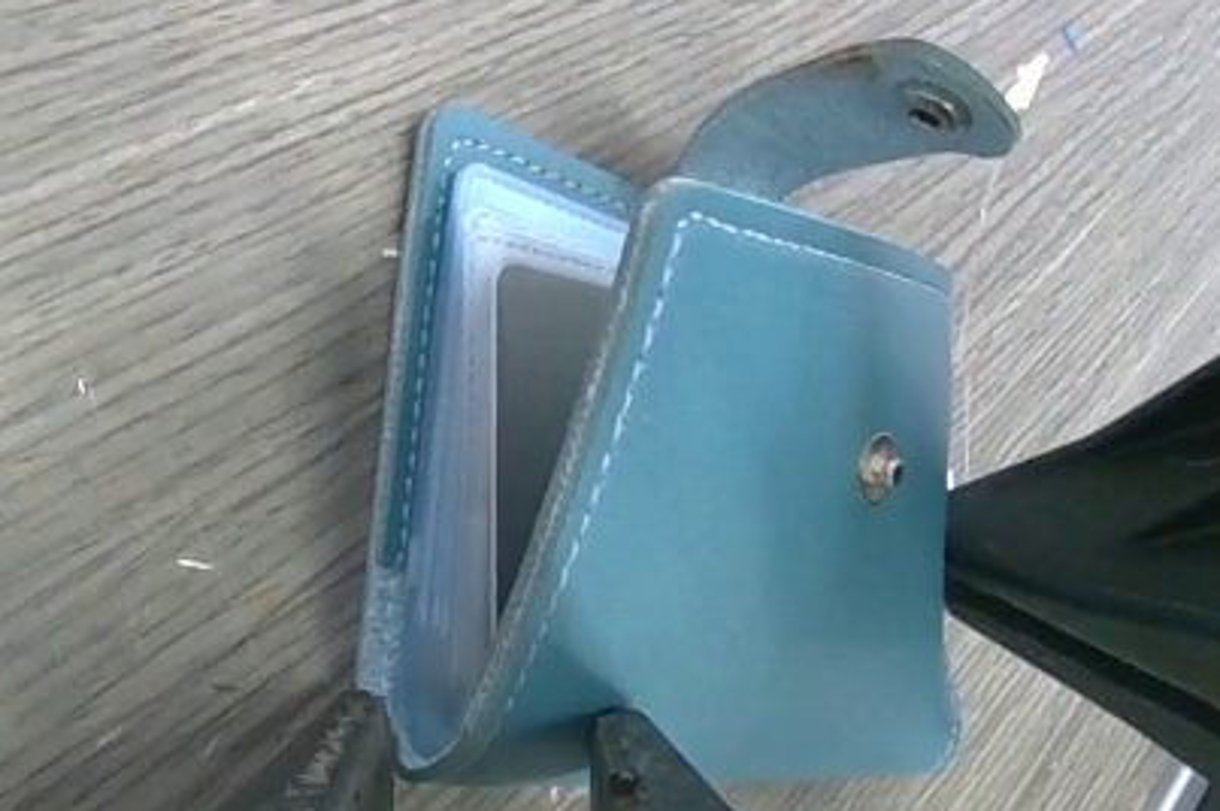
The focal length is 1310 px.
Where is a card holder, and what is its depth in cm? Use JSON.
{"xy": [673, 346], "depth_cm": 12.1}
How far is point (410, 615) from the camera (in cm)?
14.9
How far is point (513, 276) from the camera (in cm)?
15.8
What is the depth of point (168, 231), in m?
0.139
